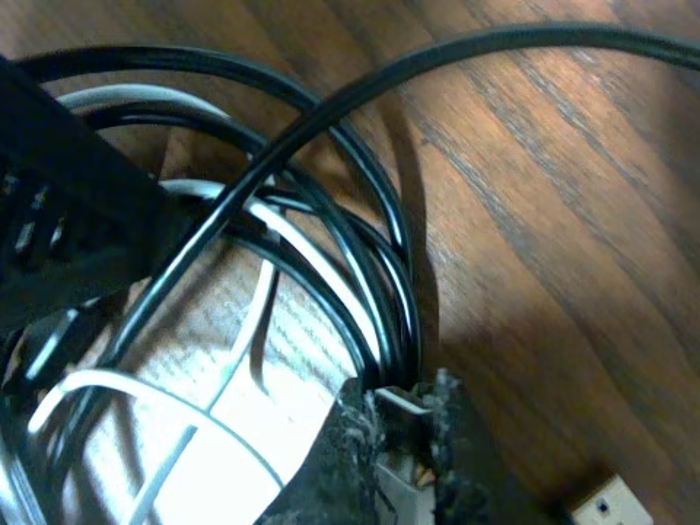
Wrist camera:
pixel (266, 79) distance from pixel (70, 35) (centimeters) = 6
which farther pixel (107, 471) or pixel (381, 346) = pixel (107, 471)
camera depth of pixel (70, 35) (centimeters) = 12
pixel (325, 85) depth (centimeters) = 11
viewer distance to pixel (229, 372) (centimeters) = 11
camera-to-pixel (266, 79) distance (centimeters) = 10
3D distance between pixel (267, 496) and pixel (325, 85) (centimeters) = 9
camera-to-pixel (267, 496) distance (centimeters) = 11
